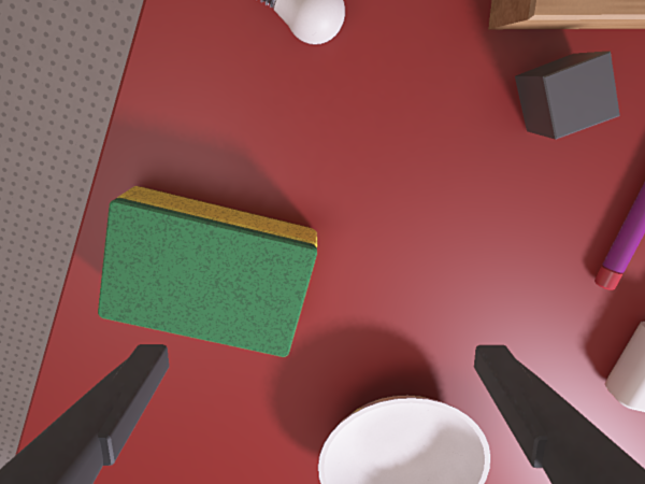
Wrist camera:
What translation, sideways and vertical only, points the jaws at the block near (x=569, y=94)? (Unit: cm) Move 10.1 centimeters to the right and 7.3 centimeters up.
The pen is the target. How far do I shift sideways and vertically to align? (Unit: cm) Shift it 15.5 centimeters to the right and 0.7 centimeters up.
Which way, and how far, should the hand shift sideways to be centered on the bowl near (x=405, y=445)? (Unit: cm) About 5.4 centimeters to the right.
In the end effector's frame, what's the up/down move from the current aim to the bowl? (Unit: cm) Jog 13.4 centimeters down.
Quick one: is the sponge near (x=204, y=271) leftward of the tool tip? Yes
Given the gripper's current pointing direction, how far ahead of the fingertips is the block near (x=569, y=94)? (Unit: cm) Roughly 7.8 centimeters ahead of the tips.
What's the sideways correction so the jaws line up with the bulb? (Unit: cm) Looks like 0.9 centimeters to the left.
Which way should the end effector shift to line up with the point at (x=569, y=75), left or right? Hmm, right.
